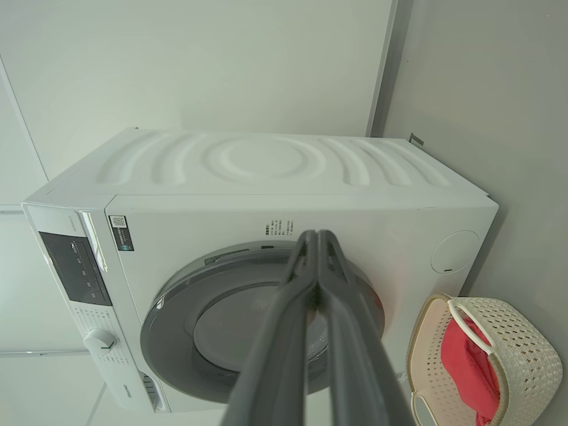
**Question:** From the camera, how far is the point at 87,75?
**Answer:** About 869 millimetres

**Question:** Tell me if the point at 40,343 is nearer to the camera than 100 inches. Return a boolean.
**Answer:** True

